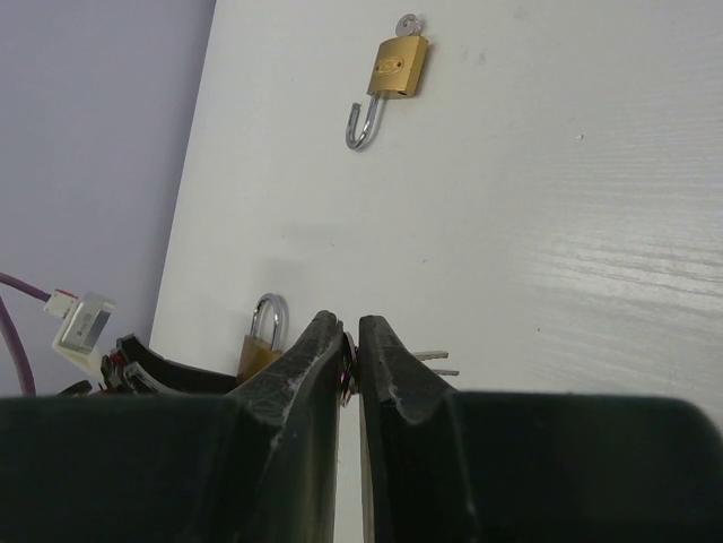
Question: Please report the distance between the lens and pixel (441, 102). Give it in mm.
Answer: I'd estimate 301 millimeters.

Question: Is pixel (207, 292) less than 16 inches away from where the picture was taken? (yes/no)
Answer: no

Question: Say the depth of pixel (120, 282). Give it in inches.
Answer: The camera is 30.4 inches from pixel (120, 282).

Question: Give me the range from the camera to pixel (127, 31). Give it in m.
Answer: The camera is 0.724 meters from pixel (127, 31).

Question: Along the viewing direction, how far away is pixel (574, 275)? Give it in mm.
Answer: Close to 211 millimeters.

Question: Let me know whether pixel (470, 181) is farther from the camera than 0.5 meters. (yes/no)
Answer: no

